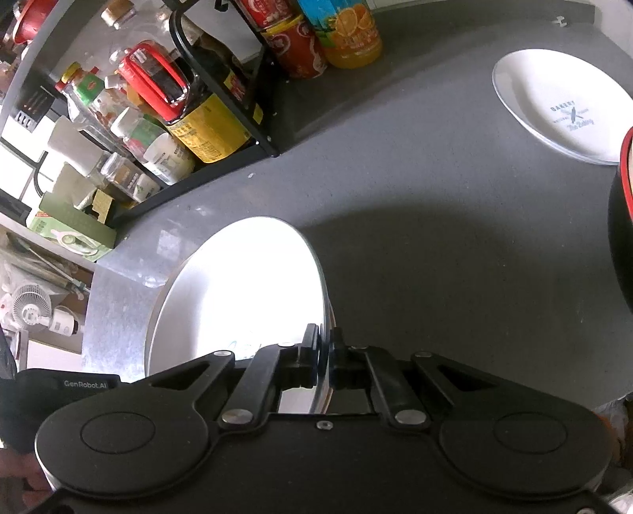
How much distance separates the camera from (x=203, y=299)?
220mm

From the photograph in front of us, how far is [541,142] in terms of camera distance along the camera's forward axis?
203 millimetres

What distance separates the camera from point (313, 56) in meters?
0.328

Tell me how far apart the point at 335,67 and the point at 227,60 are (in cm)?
14.8

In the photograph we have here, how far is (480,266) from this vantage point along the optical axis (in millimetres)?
197

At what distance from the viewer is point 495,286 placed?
0.187 meters

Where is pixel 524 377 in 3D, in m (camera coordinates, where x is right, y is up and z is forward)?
(0.135, -0.077, 0.158)

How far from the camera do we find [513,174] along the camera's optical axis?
20.6cm

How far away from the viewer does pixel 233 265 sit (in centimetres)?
21.2

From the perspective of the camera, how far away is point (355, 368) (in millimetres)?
95

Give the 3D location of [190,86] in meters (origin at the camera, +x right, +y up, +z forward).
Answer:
(-0.136, 0.178, 0.238)

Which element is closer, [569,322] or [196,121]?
[569,322]

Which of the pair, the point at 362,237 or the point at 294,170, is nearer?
the point at 362,237

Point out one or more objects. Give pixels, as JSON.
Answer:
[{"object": "smaller white printed plate", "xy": [561, 106]}]

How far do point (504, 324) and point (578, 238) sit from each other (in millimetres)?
97

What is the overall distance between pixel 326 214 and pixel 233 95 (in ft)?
0.491

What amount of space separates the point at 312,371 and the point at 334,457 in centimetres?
5.1

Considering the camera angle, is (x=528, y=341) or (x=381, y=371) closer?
(x=381, y=371)
